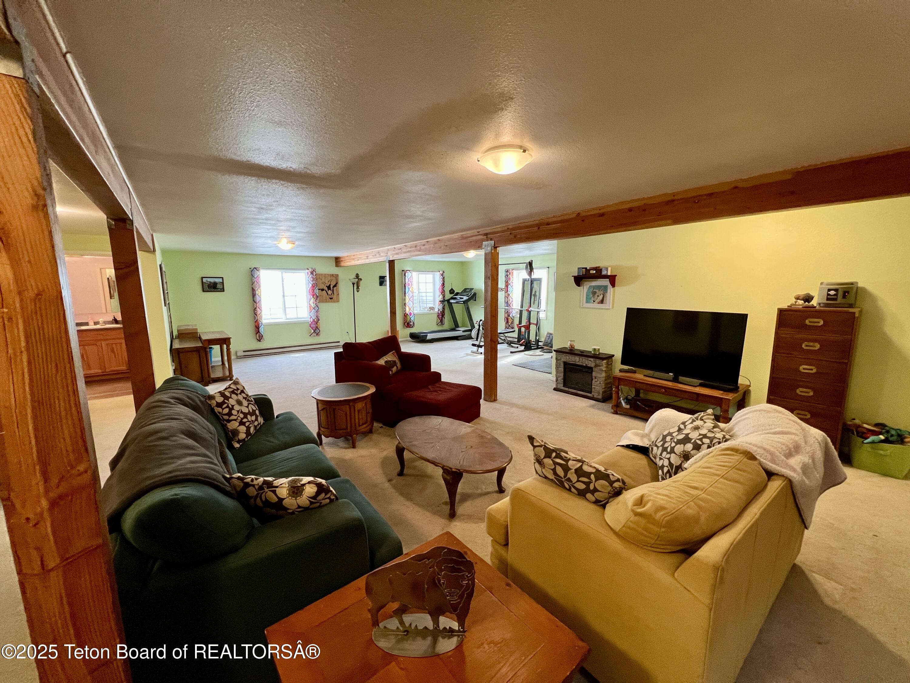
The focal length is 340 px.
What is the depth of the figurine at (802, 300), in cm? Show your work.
Edges: (787, 305), (814, 305)
Real size ≈ 27.3 cm
Size in pixels = 814 − 787 = 27 px
Distance from the camera = focal length × real size ÷ size in pixels = 340 × 27.3 ÷ 27 = 343.8 cm
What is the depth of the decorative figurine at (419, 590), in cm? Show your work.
Edges: (431, 548), (431, 656)
Real size ≈ 32.3 cm
Size in pixels = 656 − 548 = 108 px
Distance from the camera = focal length × real size ÷ size in pixels = 340 × 32.3 ÷ 108 = 101.7 cm
